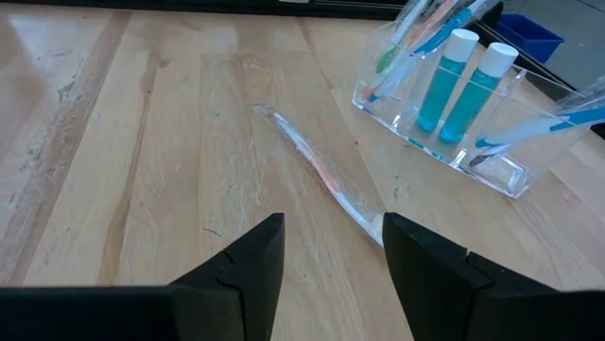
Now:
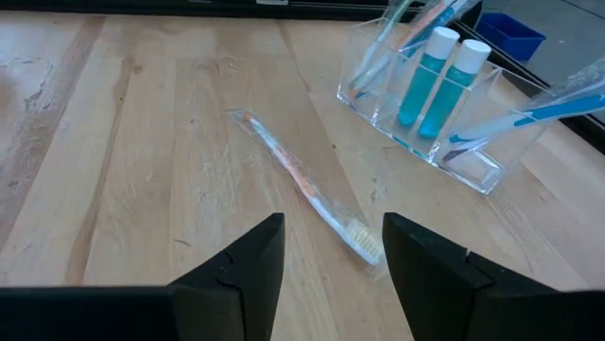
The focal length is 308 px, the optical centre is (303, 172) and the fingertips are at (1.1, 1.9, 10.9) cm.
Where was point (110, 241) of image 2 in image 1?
[142, 227]
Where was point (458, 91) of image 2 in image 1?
[483, 94]
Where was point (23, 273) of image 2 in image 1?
[63, 254]
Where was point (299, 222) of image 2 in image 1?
[323, 216]
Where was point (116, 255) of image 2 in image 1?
[149, 241]
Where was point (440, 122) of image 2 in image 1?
[463, 126]
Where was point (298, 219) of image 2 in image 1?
[323, 213]
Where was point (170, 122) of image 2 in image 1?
[196, 115]
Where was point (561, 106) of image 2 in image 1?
[595, 108]
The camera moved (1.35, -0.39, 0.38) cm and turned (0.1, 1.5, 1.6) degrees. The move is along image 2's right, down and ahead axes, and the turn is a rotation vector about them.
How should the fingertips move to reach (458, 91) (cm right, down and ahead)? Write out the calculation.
Match in image 1: (483, 94)
Lens distortion: small, but the parallax is too slight for a reliable depth
Estimated depth: about 26.5 cm
Right of the camera = (x - centre x) * depth / focal length = (458 - 303) * 26.5 / 308 = 13.3 cm
Down from the camera = (y - centre y) * depth / focal length = (91 - 172) * 26.5 / 308 = -7.0 cm
From the fingertips = (right, down, depth) - fingertips = (13.3, -7.0, 26.5) - (1.1, 1.9, 10.9) = (12.2, -8.9, 15.6) cm
Would the fingertips close on that exact spot? no
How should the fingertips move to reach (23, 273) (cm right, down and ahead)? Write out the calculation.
Match in image 1: (63, 254)
Lens distortion: small
With the camera's turn undone = (63, 254) rotated by (-0.1, -1.5, -1.6) degrees = (52, 263)
Disparity in x = 52 - 23 = 29 px
Pixels from centre = 52 - 303 = -251 px
Depth = (focal length * move right - pixels from centre * move ahead) / disparity = (308 * 1.35 - (-251) * 0.38) / 29 = (415.8 - (-95.38)) / 29 = 511.18 / 29 = 17.6 cm
Right of the camera: about -16.2 cm
Down from the camera: about 5.8 cm
From the fingertips = (right, down, depth) - fingertips = (-16.2, 5.8, 17.6) - (1.1, 1.9, 10.9) = (-17.3, 3.9, 6.7) cm
Would the fingertips close on that exact spot? no
